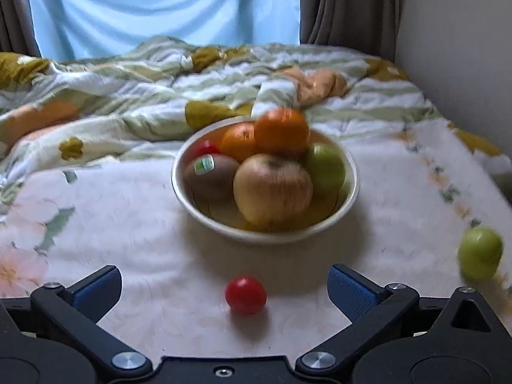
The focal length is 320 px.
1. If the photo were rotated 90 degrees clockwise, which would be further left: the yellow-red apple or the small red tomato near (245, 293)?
the small red tomato
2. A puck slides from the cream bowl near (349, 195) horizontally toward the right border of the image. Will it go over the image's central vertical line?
no
